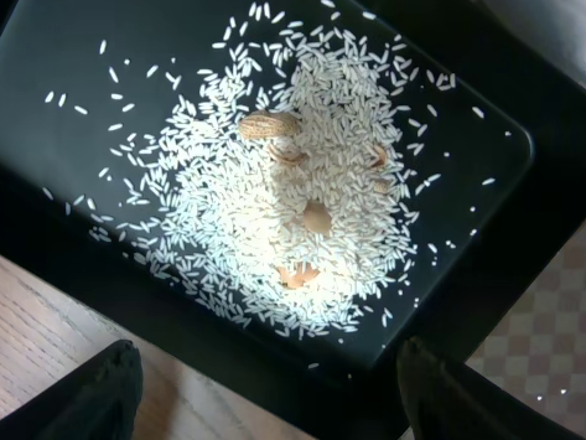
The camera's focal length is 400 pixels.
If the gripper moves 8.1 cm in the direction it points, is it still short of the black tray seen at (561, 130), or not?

Yes

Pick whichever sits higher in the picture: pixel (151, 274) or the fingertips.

Pixel (151, 274)

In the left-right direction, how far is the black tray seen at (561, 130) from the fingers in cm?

Right: 13.3 cm

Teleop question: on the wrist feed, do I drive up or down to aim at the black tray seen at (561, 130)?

Up

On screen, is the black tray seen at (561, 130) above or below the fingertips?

Above

